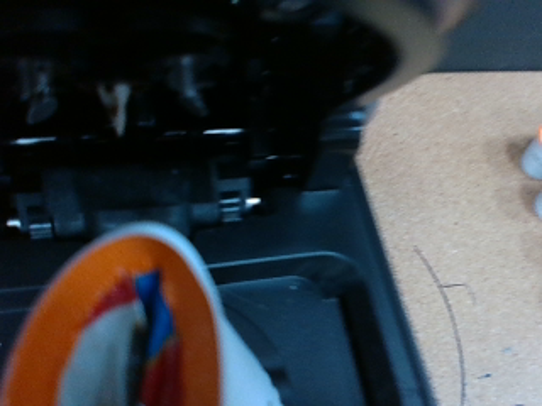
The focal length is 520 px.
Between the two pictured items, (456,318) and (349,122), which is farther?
(456,318)

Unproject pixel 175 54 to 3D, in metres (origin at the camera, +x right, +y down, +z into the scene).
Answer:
(-0.014, -0.020, 0.069)

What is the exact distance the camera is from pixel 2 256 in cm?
11.4

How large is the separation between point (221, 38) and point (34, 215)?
0.07 meters

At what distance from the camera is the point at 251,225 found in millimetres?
129

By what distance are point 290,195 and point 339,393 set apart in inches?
1.95

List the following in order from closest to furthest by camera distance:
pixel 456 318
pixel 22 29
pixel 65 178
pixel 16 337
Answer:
pixel 22 29, pixel 65 178, pixel 16 337, pixel 456 318

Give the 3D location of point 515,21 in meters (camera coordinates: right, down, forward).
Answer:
(0.221, -0.170, 0.489)

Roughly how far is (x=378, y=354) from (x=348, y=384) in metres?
0.01

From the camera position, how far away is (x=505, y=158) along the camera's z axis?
1.684 feet

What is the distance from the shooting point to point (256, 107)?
13.8cm

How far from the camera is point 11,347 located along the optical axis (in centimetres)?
11.3

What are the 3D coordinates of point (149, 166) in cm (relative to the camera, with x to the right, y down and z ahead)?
(-2.4, -0.7, 9.8)

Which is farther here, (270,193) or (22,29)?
(270,193)

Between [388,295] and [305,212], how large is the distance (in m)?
0.03

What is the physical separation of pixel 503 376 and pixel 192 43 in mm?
414

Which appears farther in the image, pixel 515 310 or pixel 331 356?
pixel 515 310

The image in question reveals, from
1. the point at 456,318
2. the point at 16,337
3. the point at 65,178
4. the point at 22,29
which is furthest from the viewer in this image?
the point at 456,318

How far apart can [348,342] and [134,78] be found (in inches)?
3.28

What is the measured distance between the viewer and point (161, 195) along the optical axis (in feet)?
0.32

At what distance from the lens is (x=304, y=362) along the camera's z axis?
0.12 meters

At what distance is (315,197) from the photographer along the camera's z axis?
0.14m

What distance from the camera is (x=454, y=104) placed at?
538 mm
